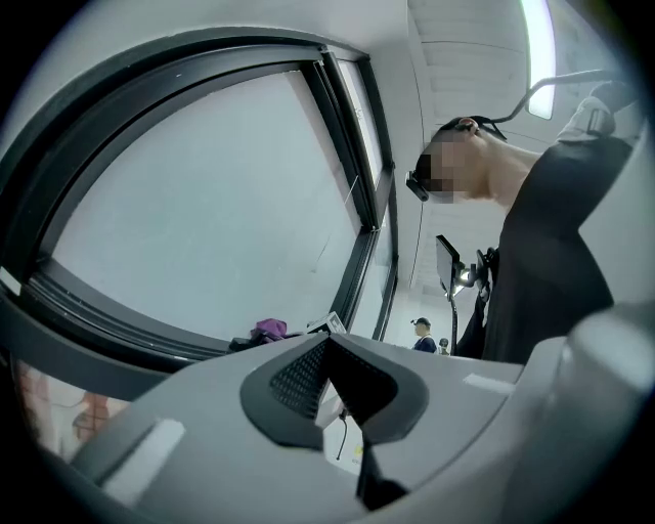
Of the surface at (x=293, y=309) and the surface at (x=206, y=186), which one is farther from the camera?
The surface at (x=293, y=309)
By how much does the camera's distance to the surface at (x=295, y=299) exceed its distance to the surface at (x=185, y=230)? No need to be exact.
12 inches
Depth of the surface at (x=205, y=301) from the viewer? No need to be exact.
10 inches
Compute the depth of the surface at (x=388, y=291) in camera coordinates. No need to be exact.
101 inches
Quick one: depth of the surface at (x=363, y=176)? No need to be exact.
24 inches
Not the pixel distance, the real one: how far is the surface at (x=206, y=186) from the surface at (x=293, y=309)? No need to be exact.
16 inches
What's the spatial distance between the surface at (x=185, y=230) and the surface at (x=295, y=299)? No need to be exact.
15 inches
